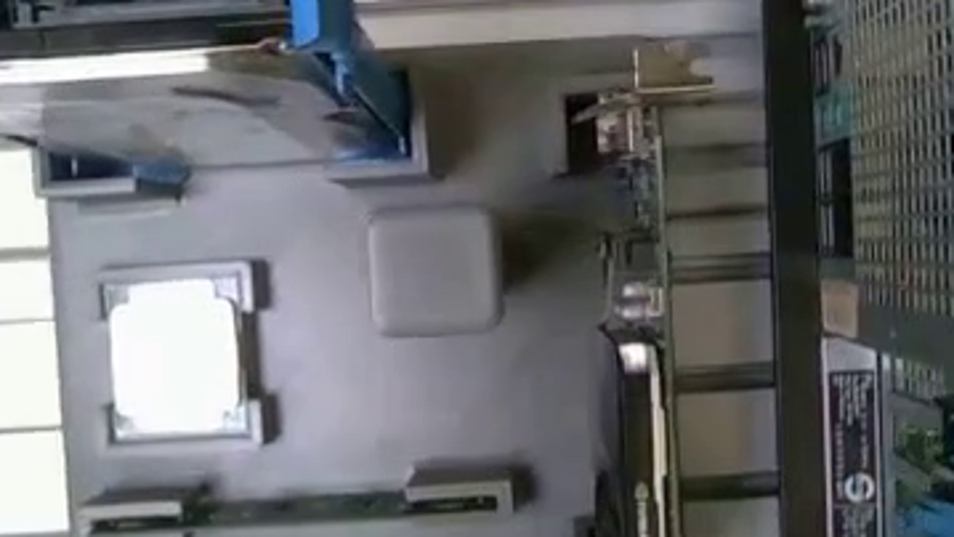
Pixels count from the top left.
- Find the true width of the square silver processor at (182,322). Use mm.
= 48
